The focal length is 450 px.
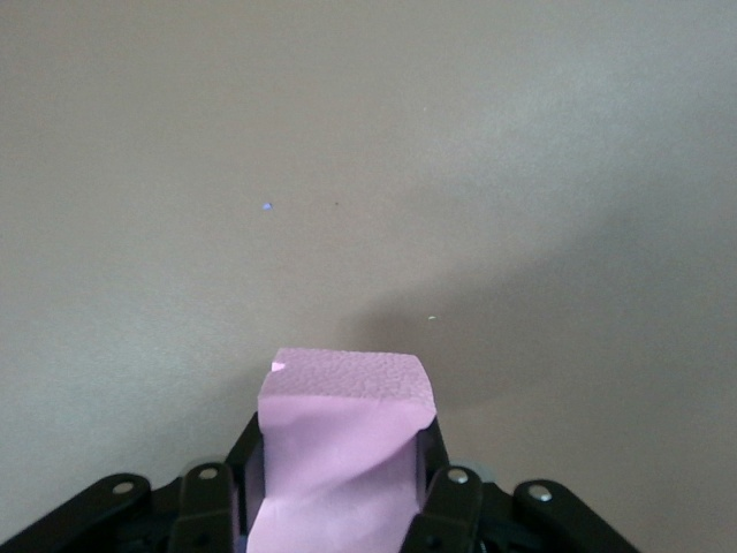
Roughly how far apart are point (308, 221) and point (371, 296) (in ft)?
0.186

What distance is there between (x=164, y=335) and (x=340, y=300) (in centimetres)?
10.4

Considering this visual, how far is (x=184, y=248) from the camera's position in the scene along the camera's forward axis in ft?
0.840

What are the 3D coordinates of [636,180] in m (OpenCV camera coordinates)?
(0.158, -0.060, 0.264)

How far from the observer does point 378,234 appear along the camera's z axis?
0.260 meters

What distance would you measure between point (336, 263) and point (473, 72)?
13.7 centimetres

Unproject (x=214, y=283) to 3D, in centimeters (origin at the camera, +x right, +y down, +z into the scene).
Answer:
(-9.1, 0.1, 25.7)

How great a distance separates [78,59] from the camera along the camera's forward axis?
25.1 cm

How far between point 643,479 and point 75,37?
421 mm

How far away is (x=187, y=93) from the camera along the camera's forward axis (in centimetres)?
25.4

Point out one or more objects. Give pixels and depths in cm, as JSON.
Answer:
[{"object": "pink block", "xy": [341, 444], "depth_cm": 13.9}]

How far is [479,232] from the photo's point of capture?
262 mm

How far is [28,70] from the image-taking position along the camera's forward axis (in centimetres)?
25.0

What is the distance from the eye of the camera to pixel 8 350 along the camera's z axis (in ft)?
0.834

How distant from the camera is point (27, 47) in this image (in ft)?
0.821
